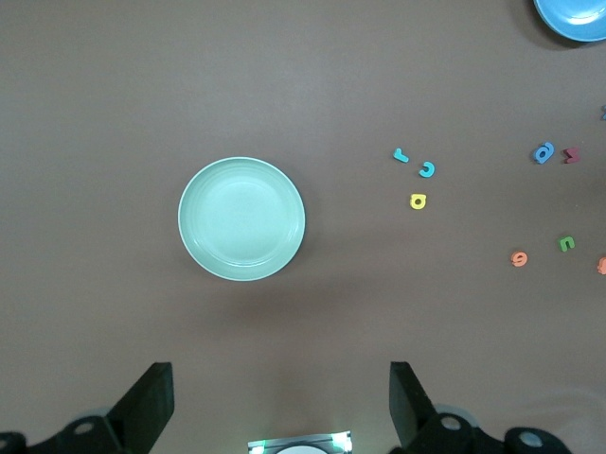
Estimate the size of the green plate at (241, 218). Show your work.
Real span ≈ 19.9 cm
Opposite edges: (178, 219), (305, 219)
Span in the image = 305 - 178 = 127 px
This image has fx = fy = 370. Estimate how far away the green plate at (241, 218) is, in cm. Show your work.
Depth = focal length × real span / span in the image = 370 × 19.9 / 127 = 58.0 cm
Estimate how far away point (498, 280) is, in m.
0.65
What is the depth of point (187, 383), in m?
0.66
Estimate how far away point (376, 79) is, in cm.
57.2
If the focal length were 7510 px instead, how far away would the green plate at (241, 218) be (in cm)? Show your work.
Depth = focal length × real span / span in the image = 7510 × 19.9 / 127 = 1176.8 cm
